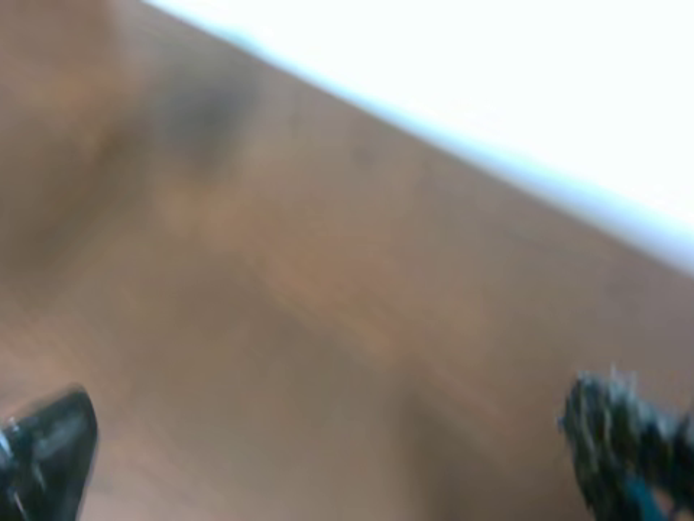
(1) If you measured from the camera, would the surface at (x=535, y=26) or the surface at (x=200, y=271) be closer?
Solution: The surface at (x=200, y=271), I think.
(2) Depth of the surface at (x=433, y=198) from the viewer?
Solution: Roughly 53.9 cm.
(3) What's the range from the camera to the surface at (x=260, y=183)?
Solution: That's 52.6 cm.
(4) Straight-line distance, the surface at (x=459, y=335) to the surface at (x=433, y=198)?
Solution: 17.6 cm
